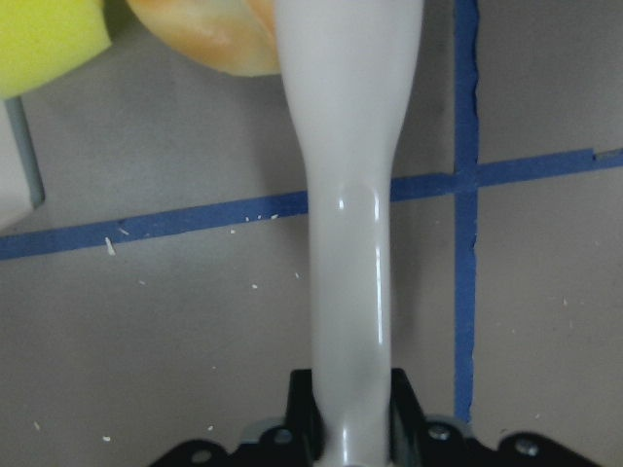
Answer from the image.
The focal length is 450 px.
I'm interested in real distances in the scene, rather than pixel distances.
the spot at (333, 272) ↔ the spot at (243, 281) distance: 76 millimeters
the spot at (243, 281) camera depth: 193 millimeters
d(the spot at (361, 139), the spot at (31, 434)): 211 millimeters
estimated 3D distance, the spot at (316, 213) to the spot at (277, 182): 55 millimeters
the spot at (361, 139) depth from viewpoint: 119 millimeters
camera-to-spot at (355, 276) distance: 125 millimeters
